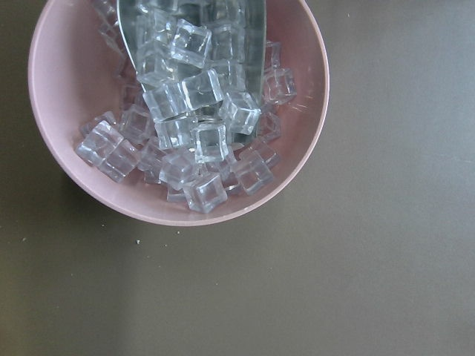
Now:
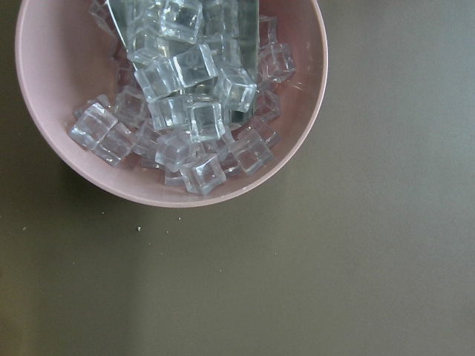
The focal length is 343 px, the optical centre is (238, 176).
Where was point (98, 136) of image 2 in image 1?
[104, 153]
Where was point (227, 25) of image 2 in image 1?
[234, 51]
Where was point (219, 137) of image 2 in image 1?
[223, 159]
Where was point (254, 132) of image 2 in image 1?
[256, 153]
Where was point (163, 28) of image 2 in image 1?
[172, 53]
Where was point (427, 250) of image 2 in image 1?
[417, 268]
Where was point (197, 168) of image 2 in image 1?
[200, 188]
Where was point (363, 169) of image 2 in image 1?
[357, 188]
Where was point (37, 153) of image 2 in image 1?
[40, 165]
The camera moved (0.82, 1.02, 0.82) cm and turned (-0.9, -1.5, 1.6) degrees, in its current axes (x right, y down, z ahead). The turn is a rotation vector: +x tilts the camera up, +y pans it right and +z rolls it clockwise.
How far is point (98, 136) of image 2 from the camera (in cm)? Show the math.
Match in image 1: (104, 153)
Lens distortion: small
Corrected for the turn = (104, 153) rotated by (0.9, 1.5, -1.6) degrees = (113, 151)
Parallax in x = 113 - 98 = 15 px
Pixels from centre = 113 - 238 = -125 px
Depth = (focal length * move right - pixels from centre * move ahead) / parallax = (343 * 0.82 - (-125) * 0.82) / 15 = (281.26 - (-102.5)) / 15 = 383.76 / 15 = 25.6 cm
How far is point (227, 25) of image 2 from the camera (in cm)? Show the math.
Match in image 1: (234, 51)
Lens distortion: small
Corrected for the turn = (234, 51) rotated by (0.9, 1.5, -1.6) degrees = (239, 45)
Parallax in y = 45 - 25 = 20 px
Pixels from centre = 45 - 176 = -131 px
Depth = (focal length * move down - pixels from centre * move ahead) / parallax = (343 * 1.02 - (-131) * 0.82) / 20 = (349.86 - (-107.42)) / 20 = 457.28 / 20 = 22.9 cm
